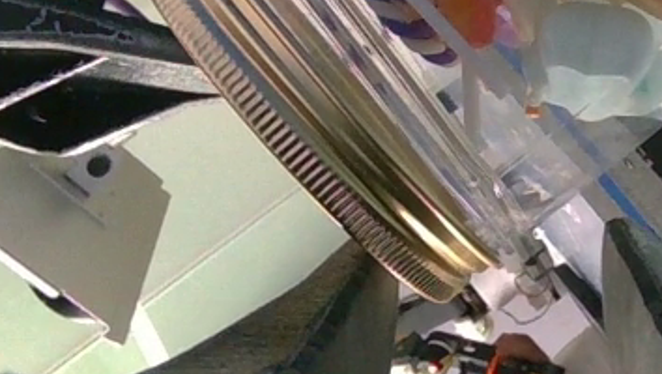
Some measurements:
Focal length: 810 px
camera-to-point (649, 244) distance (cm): 11.7
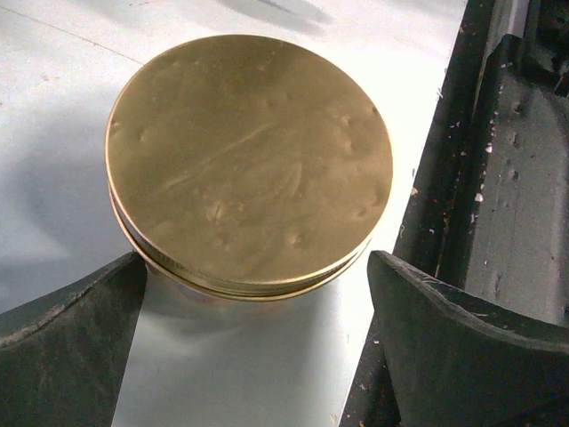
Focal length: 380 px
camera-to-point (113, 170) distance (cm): 9.5
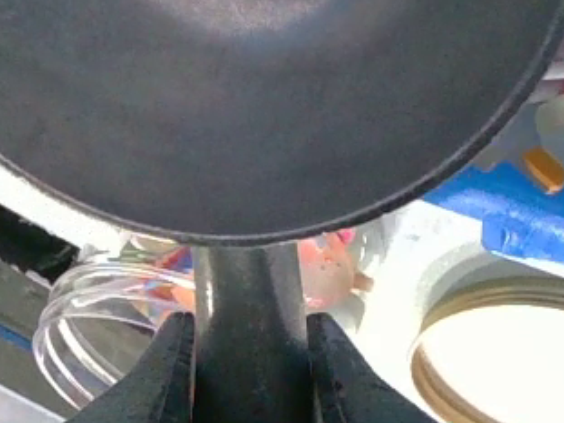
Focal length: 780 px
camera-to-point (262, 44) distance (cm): 11.2
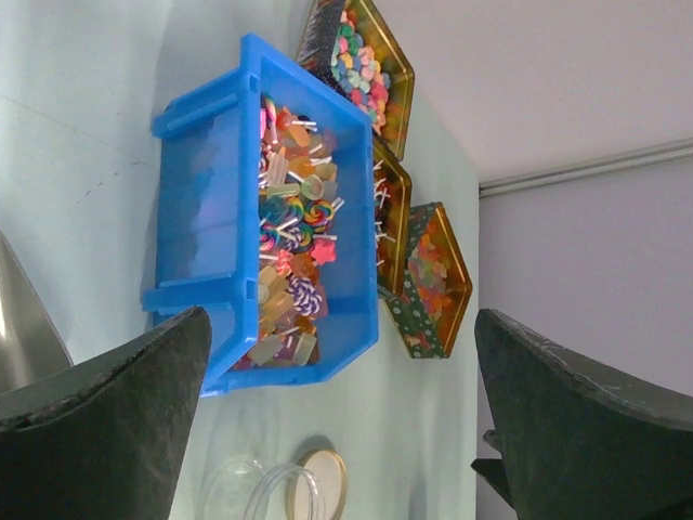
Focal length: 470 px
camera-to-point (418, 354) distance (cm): 67.4
